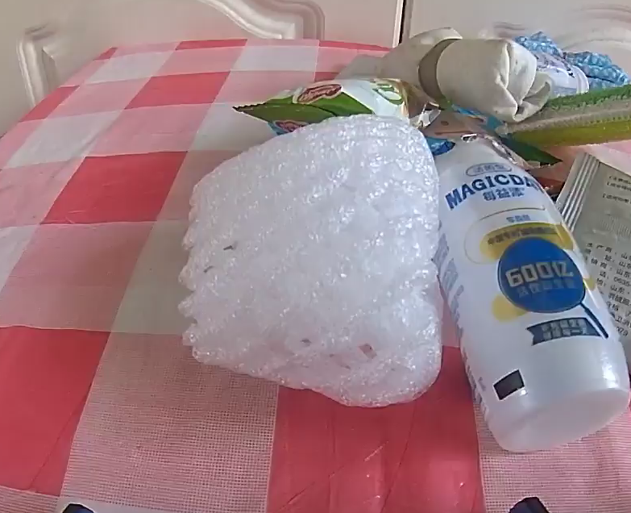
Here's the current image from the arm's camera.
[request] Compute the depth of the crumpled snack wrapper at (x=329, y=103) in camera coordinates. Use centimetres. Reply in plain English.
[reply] From the viewpoint of this photo, the crumpled snack wrapper at (x=329, y=103) is 17.3 cm away.
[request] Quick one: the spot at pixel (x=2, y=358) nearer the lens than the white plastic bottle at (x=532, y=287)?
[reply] no
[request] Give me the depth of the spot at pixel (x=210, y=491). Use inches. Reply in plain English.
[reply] The camera sees the spot at pixel (x=210, y=491) at a depth of 4.3 in.
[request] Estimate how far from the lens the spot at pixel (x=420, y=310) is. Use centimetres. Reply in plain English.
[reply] The z-distance from the camera to the spot at pixel (x=420, y=310) is 10.4 cm.
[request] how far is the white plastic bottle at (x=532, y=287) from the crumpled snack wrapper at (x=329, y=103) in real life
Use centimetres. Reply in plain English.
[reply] distance from the crumpled snack wrapper at (x=329, y=103) to the white plastic bottle at (x=532, y=287) is roughly 9.9 cm
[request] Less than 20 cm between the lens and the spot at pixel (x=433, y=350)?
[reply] yes
